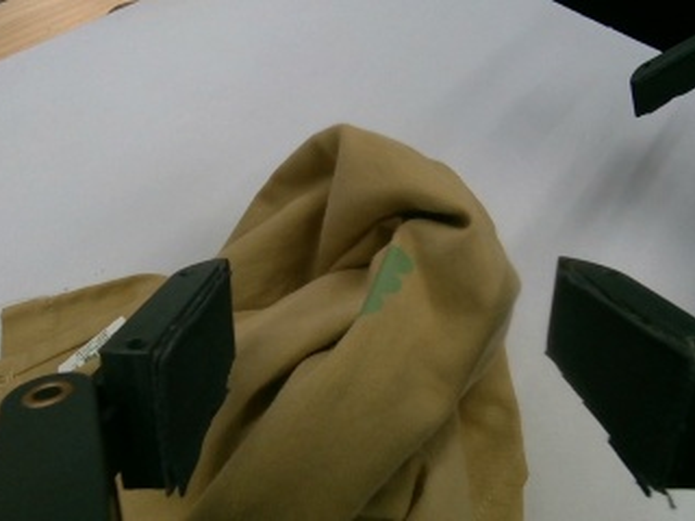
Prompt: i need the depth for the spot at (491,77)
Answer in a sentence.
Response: It's 339 millimeters away.

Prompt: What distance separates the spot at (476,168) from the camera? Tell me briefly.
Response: Around 291 millimeters.

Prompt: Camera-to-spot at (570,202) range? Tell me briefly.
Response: Depth: 283 millimeters.

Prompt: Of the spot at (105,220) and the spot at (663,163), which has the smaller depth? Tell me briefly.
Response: The spot at (105,220).

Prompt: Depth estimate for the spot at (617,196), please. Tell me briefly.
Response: About 289 millimeters.

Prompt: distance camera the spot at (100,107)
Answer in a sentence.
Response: I'd estimate 287 millimeters.

